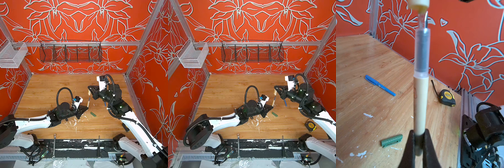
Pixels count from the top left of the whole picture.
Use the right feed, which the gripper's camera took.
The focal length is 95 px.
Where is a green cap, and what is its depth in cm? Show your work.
Location: (392, 141)
Opposite edges: (381, 144), (402, 137)
Span in the image = √((402 − 381)² + (144 − 137)²) = 22 px
Actual span ≈ 5.6 cm
Distance = focal length × actual span / span in the image = 95 × 5.6 / 22 = 24.2 cm
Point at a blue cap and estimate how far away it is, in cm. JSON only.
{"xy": [370, 79], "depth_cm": 36.3}
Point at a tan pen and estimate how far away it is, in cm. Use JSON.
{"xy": [421, 101], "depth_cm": 7.4}
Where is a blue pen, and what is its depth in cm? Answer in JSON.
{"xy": [381, 86], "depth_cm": 36.2}
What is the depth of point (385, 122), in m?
0.284
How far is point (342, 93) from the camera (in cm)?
29.5
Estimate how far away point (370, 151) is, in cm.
22.6
